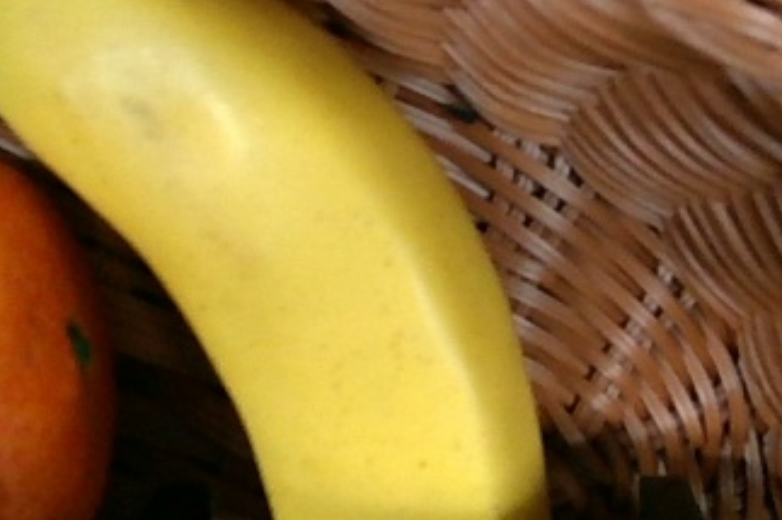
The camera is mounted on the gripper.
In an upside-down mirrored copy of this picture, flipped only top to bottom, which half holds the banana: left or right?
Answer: left
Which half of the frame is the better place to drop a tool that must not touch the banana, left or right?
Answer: right
